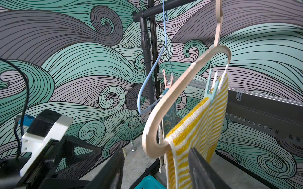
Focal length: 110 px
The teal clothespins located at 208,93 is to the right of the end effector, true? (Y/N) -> Y
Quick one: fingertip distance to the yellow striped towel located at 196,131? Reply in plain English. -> The fingertips are 115 mm from the yellow striped towel located at 196,131.
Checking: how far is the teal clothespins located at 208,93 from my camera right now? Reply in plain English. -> It's about 227 mm away.
